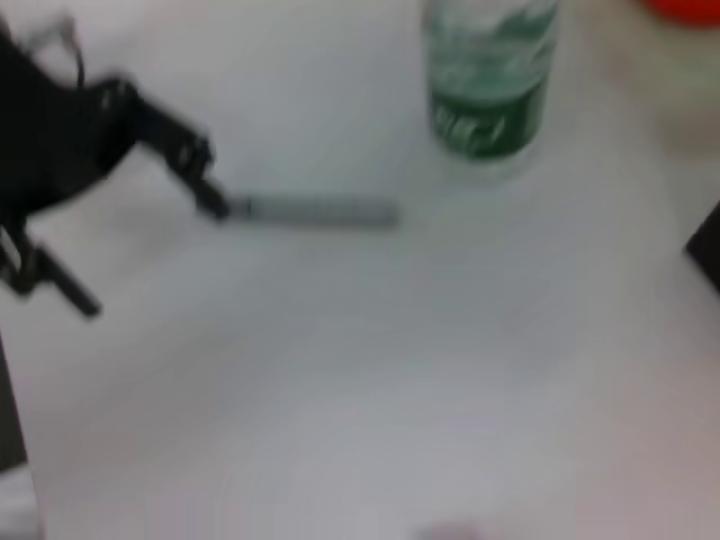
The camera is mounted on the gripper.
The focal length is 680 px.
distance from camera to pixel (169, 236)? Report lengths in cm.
39.9 centimeters

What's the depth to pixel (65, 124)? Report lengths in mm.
266 millimeters

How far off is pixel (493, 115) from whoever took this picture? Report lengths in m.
0.313 meters

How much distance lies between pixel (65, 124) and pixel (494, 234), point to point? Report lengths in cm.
21.9 centimeters

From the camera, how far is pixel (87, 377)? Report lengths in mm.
372 millimeters

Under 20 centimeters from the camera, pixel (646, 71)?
no

